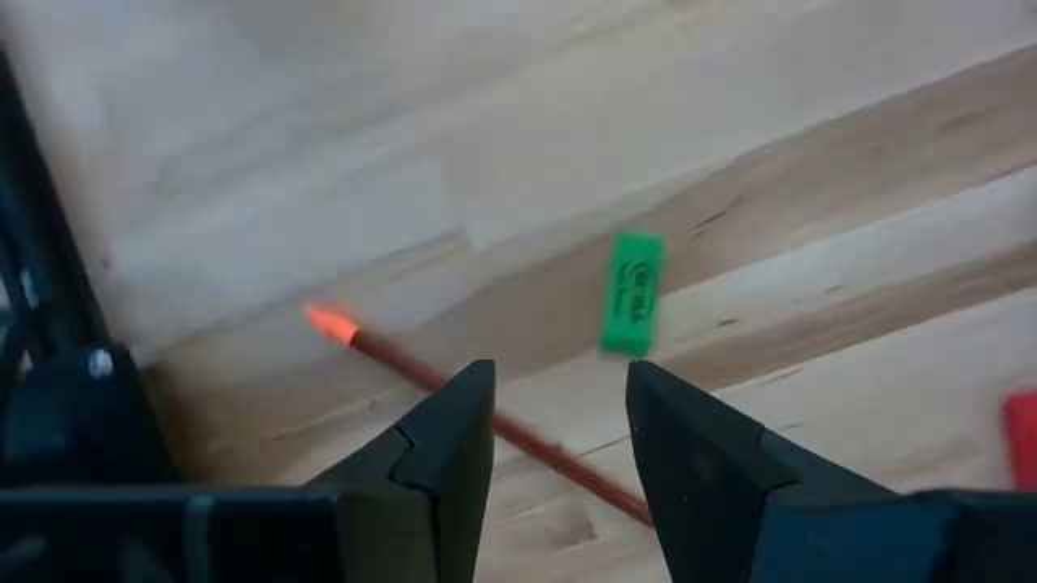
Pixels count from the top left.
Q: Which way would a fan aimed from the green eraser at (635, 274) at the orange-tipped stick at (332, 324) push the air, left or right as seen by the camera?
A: Left
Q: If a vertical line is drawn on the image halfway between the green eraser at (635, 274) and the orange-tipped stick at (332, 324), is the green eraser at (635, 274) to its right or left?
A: Right
